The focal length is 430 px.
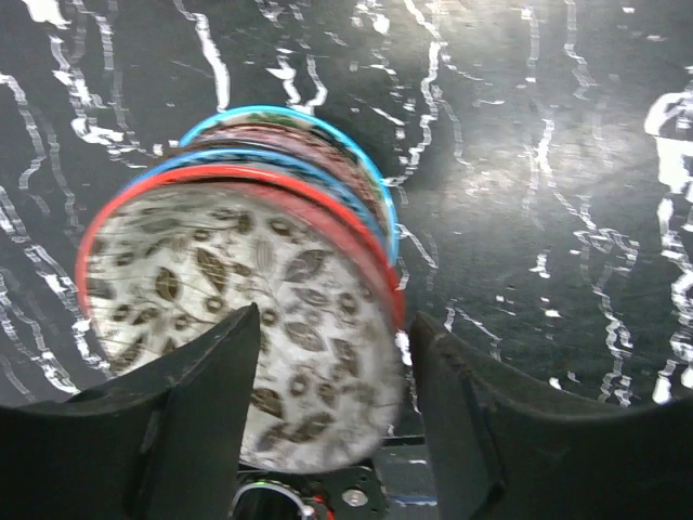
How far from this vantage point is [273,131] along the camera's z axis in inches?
6.49

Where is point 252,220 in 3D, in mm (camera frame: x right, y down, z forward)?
(-26, -13, 130)

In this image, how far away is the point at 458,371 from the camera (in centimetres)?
8.9

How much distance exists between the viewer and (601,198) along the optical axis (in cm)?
23.1

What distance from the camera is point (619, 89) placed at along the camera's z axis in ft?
0.680

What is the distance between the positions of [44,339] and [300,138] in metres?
0.319

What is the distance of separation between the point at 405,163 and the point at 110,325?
16.9 centimetres

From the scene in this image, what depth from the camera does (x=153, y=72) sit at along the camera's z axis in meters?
0.242

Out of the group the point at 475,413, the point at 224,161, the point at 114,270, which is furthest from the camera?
the point at 114,270

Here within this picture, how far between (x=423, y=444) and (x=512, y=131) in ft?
0.800

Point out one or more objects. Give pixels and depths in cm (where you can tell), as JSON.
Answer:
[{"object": "table", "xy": [541, 161], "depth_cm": 22.8}, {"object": "bowls", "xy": [238, 271]}]

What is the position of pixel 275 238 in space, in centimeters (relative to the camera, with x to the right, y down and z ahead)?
(-2.0, -0.7, 13.2)

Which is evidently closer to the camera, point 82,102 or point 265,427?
point 265,427

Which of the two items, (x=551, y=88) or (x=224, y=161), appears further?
(x=551, y=88)

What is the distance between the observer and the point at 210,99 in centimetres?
24.3

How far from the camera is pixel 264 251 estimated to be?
0.137 metres

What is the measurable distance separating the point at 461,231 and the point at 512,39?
4.05 inches

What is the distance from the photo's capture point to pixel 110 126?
10.26 inches
